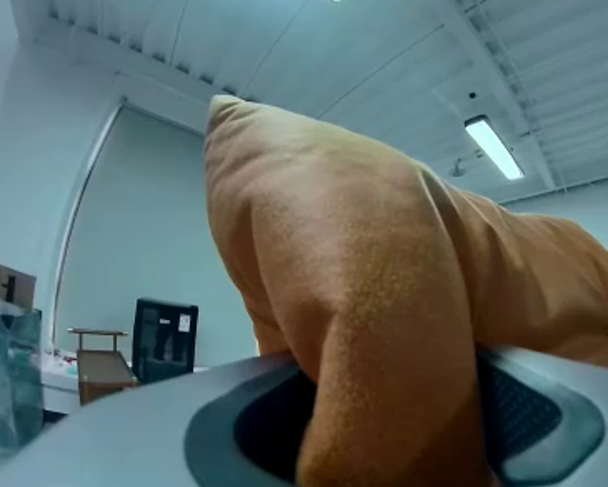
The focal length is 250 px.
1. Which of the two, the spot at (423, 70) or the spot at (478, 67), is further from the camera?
spot at (423, 70)
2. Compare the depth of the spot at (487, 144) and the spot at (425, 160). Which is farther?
spot at (425, 160)
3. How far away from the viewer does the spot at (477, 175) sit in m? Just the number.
2.74
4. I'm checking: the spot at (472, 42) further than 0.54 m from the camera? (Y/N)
Y
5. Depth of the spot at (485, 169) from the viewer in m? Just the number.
2.54
